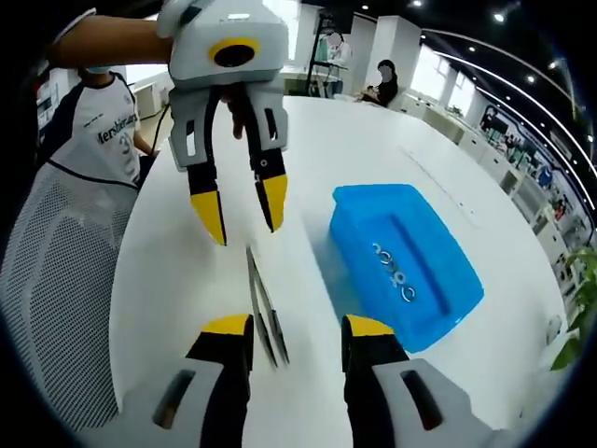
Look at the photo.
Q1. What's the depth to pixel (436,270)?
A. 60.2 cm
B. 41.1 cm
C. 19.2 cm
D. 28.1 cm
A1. C. 19.2 cm

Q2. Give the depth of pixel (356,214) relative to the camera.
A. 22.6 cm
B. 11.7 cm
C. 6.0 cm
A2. A. 22.6 cm

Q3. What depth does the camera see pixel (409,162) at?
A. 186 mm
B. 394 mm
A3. B. 394 mm

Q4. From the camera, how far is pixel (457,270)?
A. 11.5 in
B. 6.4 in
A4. B. 6.4 in

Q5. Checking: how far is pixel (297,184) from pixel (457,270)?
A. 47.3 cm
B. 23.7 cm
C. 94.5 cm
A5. B. 23.7 cm

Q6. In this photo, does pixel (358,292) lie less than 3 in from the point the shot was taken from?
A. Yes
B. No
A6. B. No

